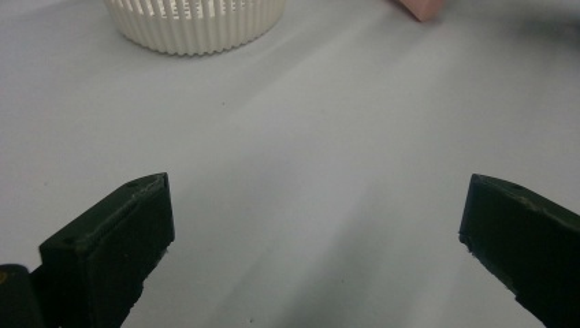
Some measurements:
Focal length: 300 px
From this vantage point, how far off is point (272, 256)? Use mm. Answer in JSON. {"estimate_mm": 145}
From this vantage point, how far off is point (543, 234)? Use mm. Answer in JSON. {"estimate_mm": 67}
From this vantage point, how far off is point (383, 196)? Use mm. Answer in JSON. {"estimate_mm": 171}
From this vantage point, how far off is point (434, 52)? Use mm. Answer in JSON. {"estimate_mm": 265}
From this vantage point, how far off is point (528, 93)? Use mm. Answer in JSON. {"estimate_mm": 243}
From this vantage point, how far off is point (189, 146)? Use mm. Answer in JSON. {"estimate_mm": 178}
